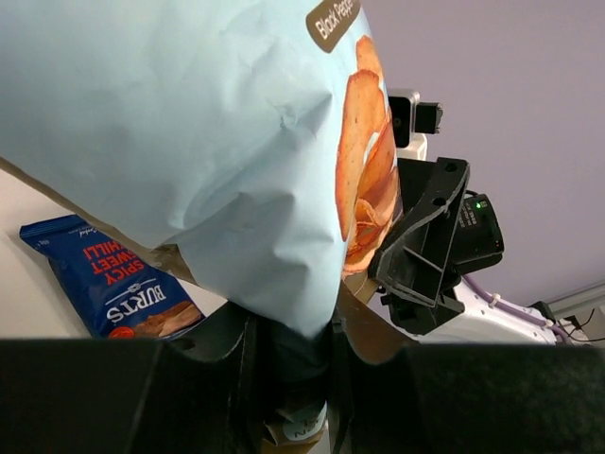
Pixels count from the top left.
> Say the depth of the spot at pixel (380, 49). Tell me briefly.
The depth of the spot at pixel (380, 49) is 63.7cm.
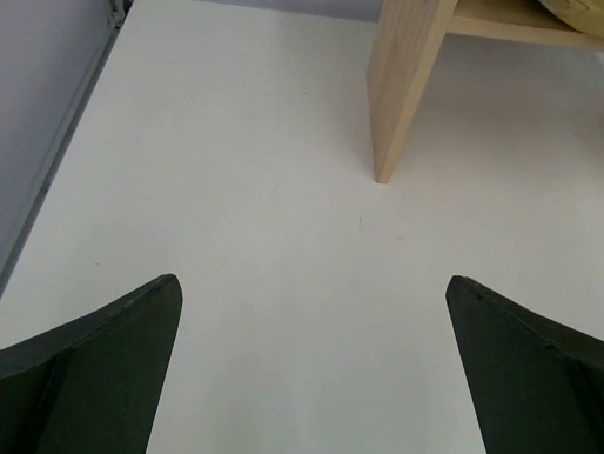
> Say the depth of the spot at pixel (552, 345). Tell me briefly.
The depth of the spot at pixel (552, 345) is 8.5cm.
